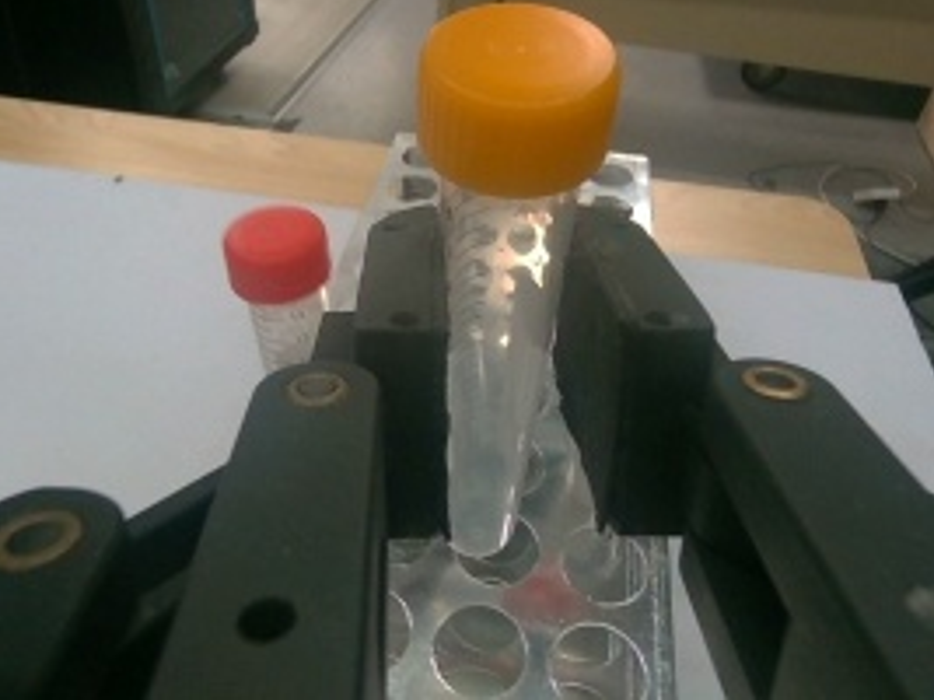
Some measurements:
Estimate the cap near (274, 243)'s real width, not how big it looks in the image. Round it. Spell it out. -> Two centimetres.
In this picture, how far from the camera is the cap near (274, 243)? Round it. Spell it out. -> Fifteen centimetres.
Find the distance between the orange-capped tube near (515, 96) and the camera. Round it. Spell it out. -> Six centimetres.
